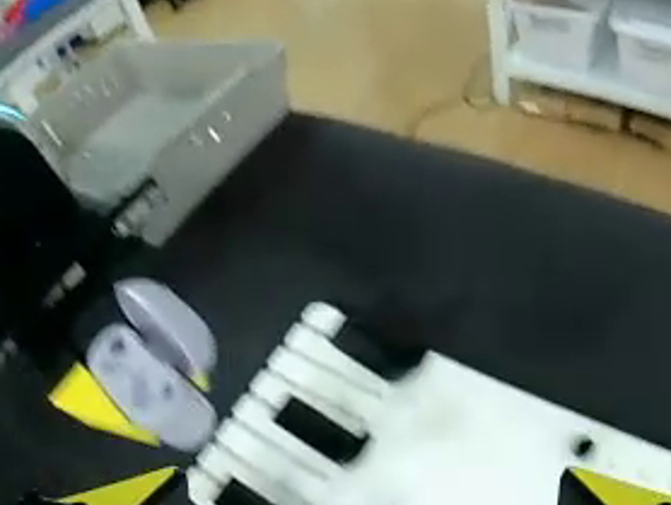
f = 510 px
> Is the surface at (102, 436) farther from the camera than the surface at (216, 122)? Return a boolean.
False
> From the surface at (196, 177), how far is the surface at (305, 56), in metres? Roughly is fine.
About 1.96 meters apart.
> Distance of the surface at (426, 489) relative to the surface at (102, 436), in metres? Roughly is fine.
Looks like 0.24 meters.
